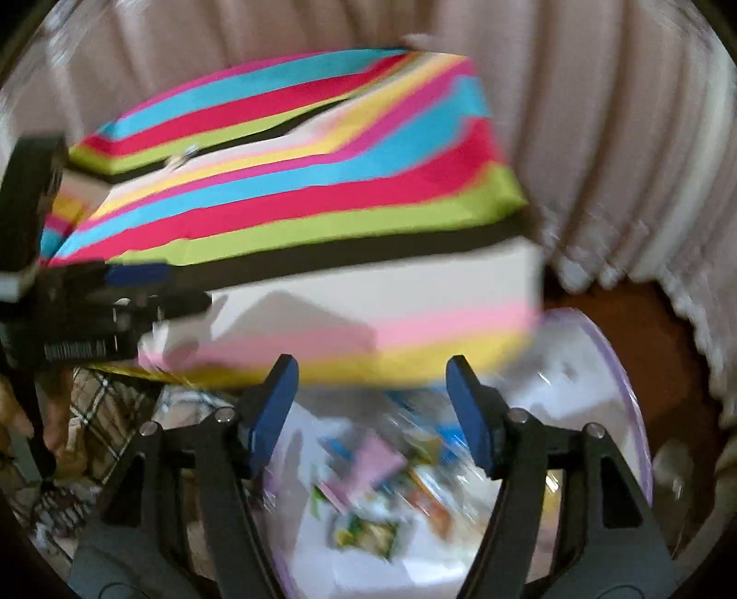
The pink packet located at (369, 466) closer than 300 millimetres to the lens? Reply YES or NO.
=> YES
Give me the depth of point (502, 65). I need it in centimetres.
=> approximately 35.8 centimetres
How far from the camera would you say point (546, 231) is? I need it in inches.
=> approximately 25.9 inches
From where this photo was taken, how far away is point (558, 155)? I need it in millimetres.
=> approximately 495 millimetres
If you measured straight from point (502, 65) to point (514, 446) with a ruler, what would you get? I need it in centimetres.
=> approximately 57.8 centimetres
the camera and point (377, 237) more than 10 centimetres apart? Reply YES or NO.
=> YES
